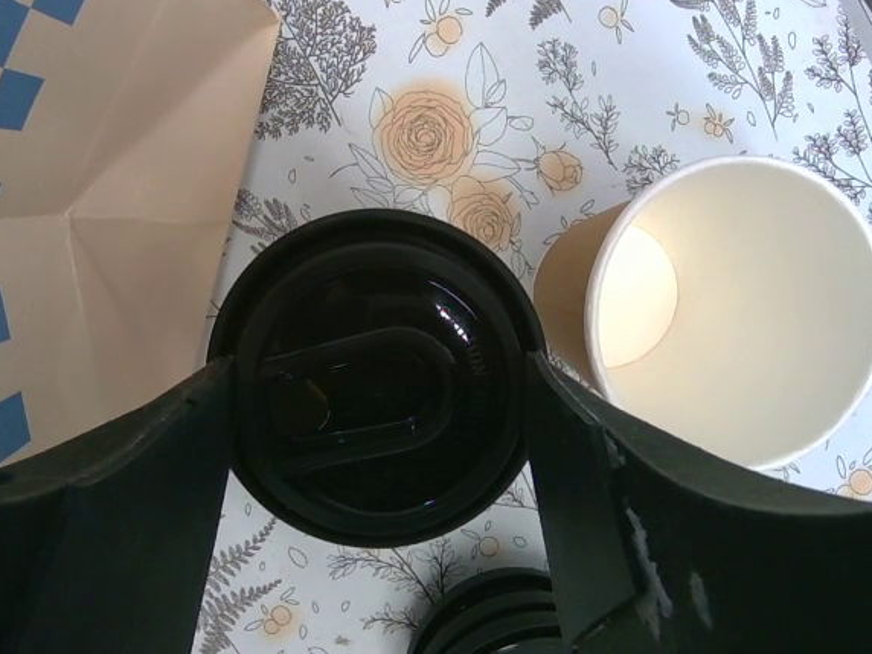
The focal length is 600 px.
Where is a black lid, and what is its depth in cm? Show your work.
Position in the image: (378, 333)
Opposite edges: (344, 544), (397, 212)
Span in pixels = sqrt((397 - 344)^2 + (544 - 212)^2) = 336 px
Real span ≈ 8.5 cm
Depth = focal length * real span / span in pixels = 600 * 8.5 / 336 = 15.2 cm
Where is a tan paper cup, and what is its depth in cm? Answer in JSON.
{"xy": [711, 302], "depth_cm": 22.2}
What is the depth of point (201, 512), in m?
0.118
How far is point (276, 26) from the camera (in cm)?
23.4
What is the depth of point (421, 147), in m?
0.243
